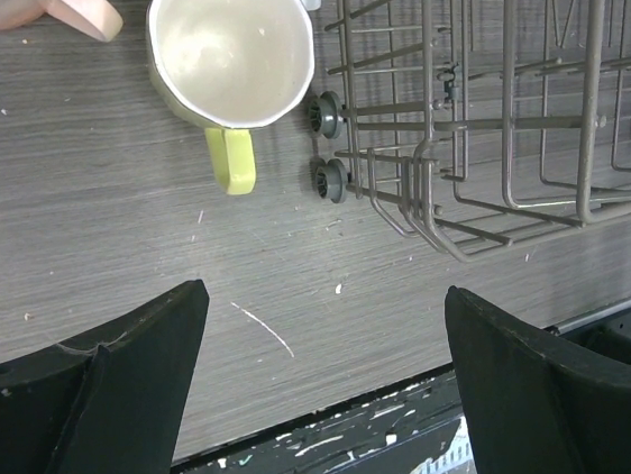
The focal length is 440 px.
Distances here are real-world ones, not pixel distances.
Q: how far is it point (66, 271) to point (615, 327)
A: I'd say 62.8 cm.
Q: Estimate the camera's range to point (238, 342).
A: That's 36.9 cm.
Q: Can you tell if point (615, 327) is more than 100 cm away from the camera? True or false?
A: false
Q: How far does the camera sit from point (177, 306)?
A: That's 12.3 cm.
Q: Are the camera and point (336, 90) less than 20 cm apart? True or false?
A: false
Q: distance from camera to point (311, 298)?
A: I'd estimate 38.8 cm.
